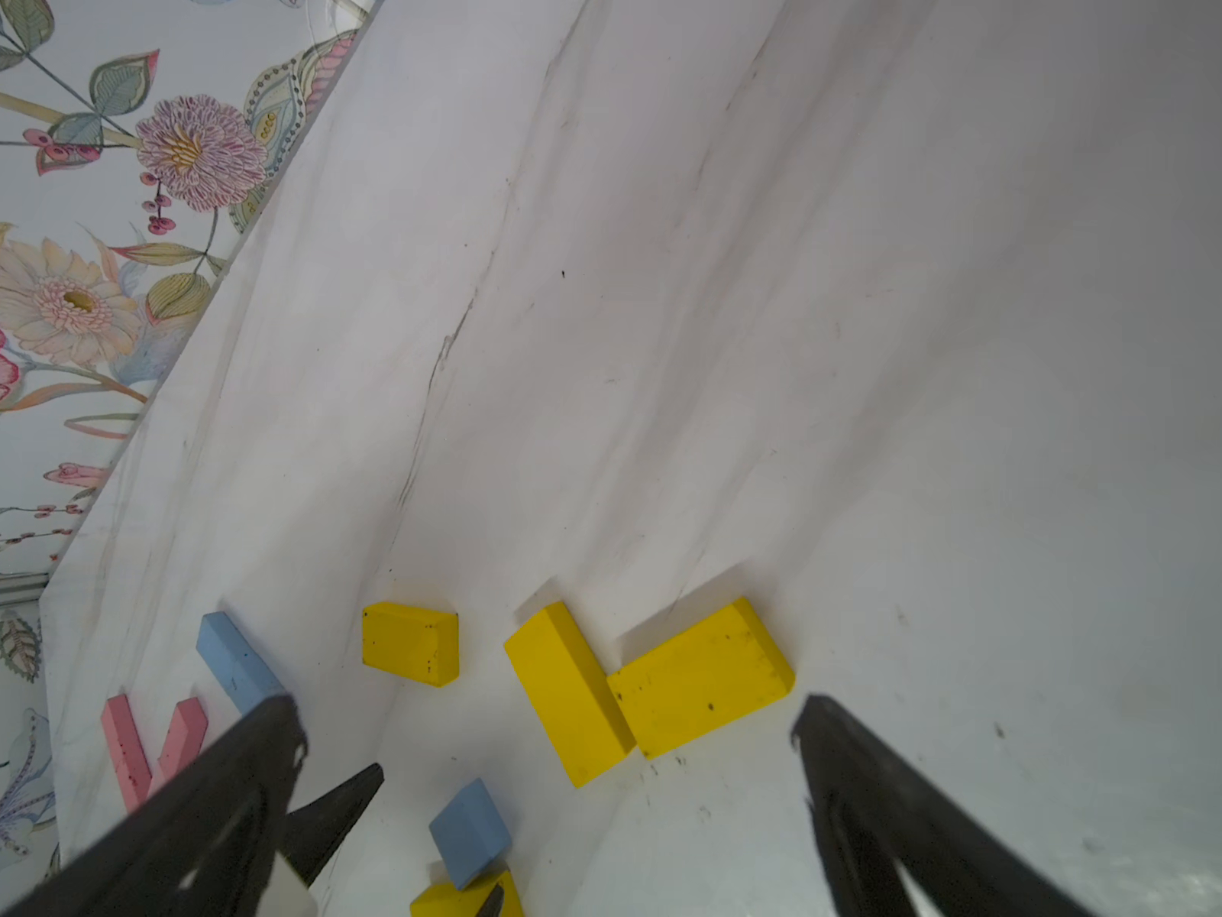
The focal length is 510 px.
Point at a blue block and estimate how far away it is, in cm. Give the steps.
Position in the image: (470, 835)
Endpoints: (439, 849), (501, 817)
Apparent span = sqrt((501 - 439)^2 + (849 - 817)^2) = 70 px
Physical span ≈ 3.5 cm
Depth = focal length * physical span / apparent span = 510 * 3.5 / 70 = 25.5 cm
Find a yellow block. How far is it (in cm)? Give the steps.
Position in the image: (715, 673)
Endpoints: (629, 725), (773, 641)
Apparent span = sqrt((773 - 629)^2 + (725 - 641)^2) = 167 px
Physical span ≈ 6.2 cm
Depth = focal length * physical span / apparent span = 510 * 6.2 / 167 = 18.9 cm
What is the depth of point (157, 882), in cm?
6.4
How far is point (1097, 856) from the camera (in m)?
0.136
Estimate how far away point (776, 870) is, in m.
0.178
